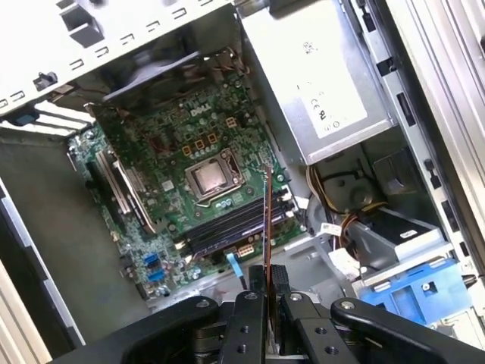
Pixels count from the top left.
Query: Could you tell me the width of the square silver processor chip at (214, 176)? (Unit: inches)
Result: The square silver processor chip at (214, 176): about 2.6 inches.
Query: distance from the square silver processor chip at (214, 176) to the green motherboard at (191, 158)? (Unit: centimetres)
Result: Somewhere around 3.7 centimetres.
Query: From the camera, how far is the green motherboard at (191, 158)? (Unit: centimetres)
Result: Roughly 38.3 centimetres.
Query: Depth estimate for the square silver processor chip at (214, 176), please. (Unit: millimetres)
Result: 386 millimetres.
